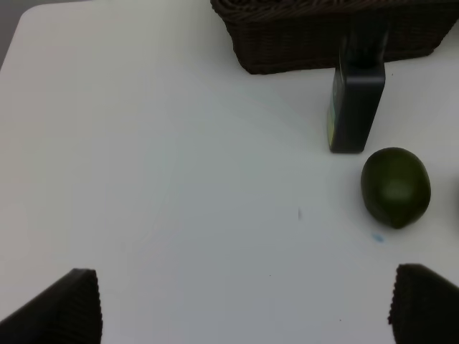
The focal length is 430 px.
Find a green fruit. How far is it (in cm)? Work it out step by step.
Location: (394, 182)
Edges: (386, 148), (405, 225)
Apparent size = √((405 − 386)² + (225 − 148)²) = 79 px
Real size ≈ 7.3 cm
Distance from the camera = focal length × real size ÷ apparent size = 430 × 7.3 ÷ 79 = 39.7 cm
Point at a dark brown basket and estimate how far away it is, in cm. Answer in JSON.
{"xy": [280, 36], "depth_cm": 46.1}
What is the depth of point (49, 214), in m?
0.417
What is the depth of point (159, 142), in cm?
46.4
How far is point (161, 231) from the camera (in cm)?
40.3
